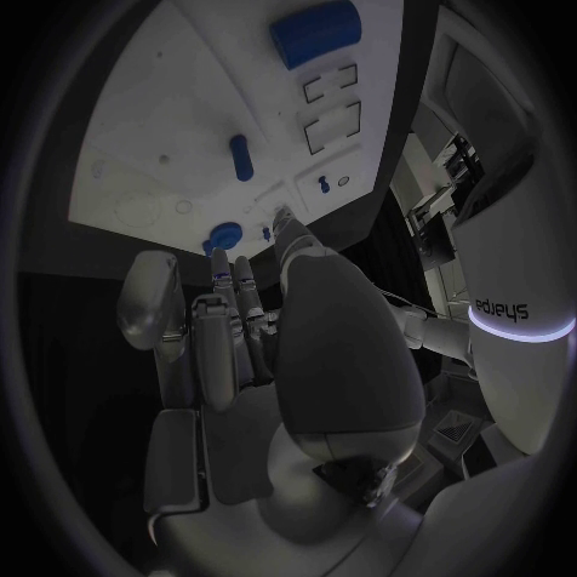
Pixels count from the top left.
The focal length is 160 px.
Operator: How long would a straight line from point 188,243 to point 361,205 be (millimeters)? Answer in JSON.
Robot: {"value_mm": 413}
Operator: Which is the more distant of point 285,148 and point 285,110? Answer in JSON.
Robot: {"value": "point 285,148"}
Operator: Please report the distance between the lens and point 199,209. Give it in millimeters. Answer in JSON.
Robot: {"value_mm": 198}
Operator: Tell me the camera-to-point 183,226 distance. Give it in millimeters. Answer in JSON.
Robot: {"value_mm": 212}
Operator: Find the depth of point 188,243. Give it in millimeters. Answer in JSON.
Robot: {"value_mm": 253}
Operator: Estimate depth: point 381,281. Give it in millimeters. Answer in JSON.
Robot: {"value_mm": 1297}
